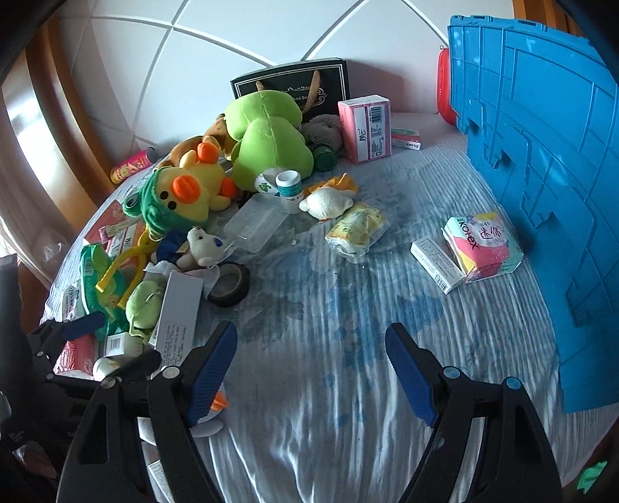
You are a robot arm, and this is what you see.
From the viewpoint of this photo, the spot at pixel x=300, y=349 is 8.9 in away.
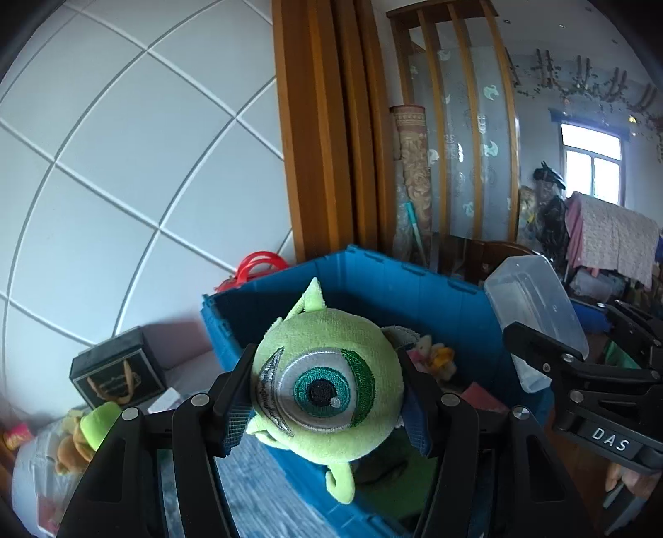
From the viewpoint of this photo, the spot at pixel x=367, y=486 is 9.7 in away.
